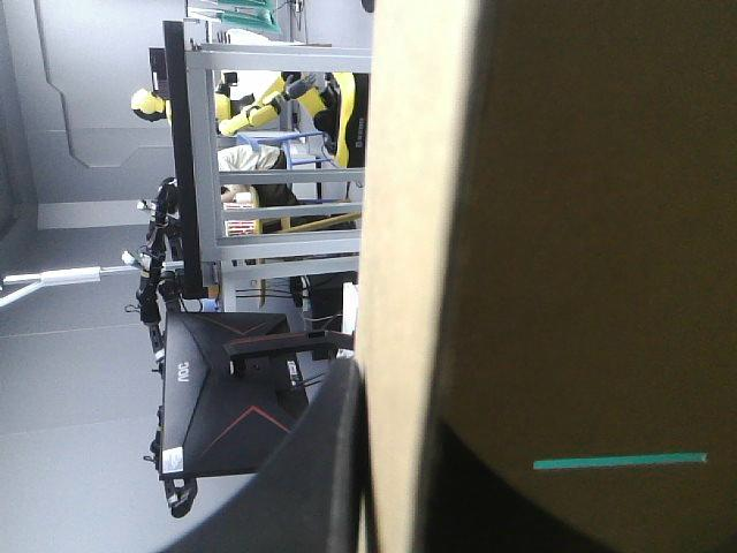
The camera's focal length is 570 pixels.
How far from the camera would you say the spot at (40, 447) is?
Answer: 288.5 cm
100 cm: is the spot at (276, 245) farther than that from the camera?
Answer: yes
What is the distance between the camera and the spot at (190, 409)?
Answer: 146.8 cm
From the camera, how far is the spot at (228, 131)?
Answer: 351.6 cm
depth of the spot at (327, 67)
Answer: 202.0 cm
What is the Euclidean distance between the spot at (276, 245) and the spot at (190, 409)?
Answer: 72.6 cm
